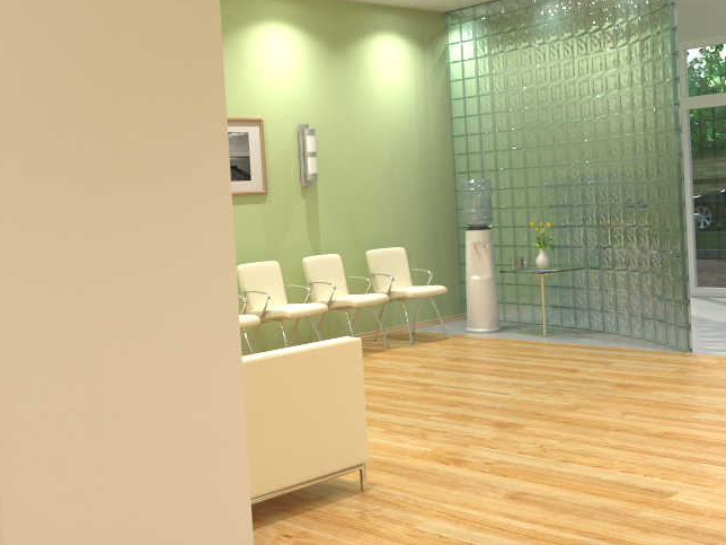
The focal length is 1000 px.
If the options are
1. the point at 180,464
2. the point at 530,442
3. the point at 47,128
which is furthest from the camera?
the point at 530,442

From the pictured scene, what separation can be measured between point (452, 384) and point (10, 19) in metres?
4.92

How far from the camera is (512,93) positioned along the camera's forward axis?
10224 millimetres

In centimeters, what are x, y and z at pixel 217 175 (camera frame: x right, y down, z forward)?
(-54, -36, 368)

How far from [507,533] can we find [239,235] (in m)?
5.19

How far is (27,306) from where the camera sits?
3.17m

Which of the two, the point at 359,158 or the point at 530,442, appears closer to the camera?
the point at 530,442

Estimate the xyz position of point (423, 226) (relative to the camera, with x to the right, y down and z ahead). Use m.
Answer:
(0.64, -0.49, 10.60)

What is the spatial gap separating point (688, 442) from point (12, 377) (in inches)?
146

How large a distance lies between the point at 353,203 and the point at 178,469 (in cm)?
646

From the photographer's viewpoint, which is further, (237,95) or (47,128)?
(237,95)

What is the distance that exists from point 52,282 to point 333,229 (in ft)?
21.4

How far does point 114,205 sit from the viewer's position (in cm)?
338

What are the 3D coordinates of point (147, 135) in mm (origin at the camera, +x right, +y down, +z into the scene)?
(-756, -478, 3466)

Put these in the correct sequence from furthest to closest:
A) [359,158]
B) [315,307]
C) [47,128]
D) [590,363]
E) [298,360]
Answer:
[359,158] > [315,307] > [590,363] > [298,360] > [47,128]

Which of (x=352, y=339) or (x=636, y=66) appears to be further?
(x=636, y=66)

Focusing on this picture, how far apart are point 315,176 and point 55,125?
20.1 feet

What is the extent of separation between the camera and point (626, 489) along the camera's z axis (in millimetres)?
4693

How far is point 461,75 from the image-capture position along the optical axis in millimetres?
10724

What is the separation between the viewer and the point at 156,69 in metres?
3.49

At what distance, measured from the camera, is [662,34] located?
8143 mm

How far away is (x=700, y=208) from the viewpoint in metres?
11.8

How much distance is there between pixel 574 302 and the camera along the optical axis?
32.2 ft
